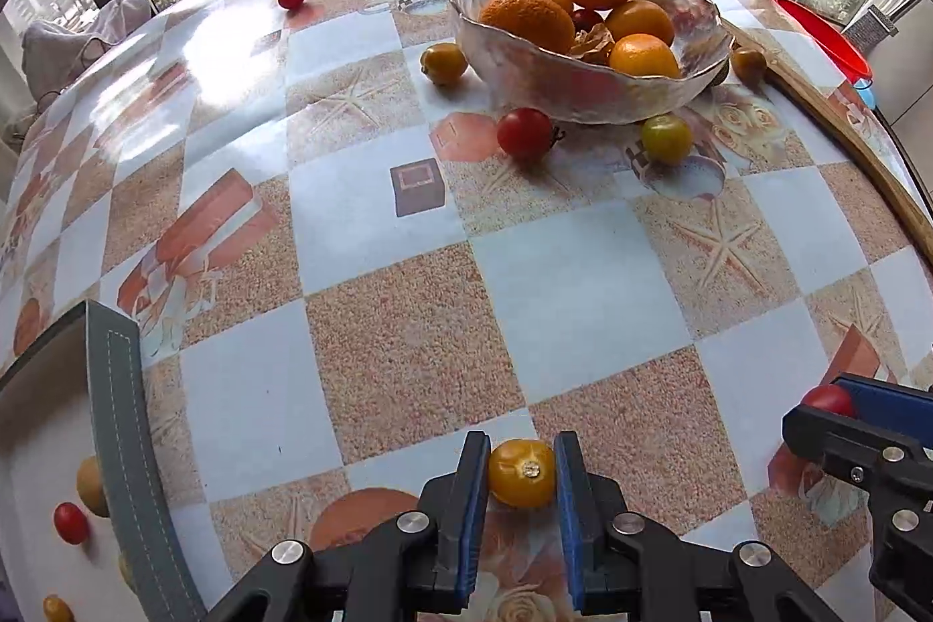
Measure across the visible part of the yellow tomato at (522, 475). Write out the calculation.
True span ≈ 2.0 cm
Endpoints: (522, 438), (522, 509)
Apparent span = 509 - 438 = 71 px
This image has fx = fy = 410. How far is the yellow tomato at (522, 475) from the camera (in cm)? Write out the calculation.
Depth = focal length * true span / apparent span = 410 * 2.0 / 71 = 11.5 cm
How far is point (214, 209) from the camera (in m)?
0.143
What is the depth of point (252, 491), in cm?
11.8
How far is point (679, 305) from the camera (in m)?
0.146
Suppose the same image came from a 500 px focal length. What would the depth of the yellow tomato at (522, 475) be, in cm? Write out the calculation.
Depth = focal length * true span / apparent span = 500 * 2.0 / 71 = 14.1 cm
